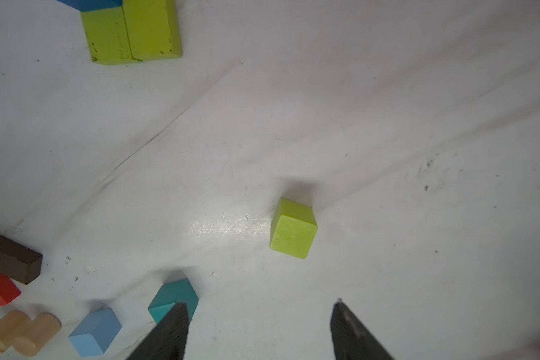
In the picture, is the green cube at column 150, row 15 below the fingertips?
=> No
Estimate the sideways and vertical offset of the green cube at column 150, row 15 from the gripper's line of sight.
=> Left by 67 mm, up by 116 mm
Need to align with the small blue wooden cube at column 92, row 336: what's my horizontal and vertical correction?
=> Left by 169 mm, down by 142 mm
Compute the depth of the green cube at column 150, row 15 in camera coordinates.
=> Around 142 mm
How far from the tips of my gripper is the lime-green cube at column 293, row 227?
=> Around 80 mm
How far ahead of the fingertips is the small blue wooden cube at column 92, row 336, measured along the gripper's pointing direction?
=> Around 81 mm
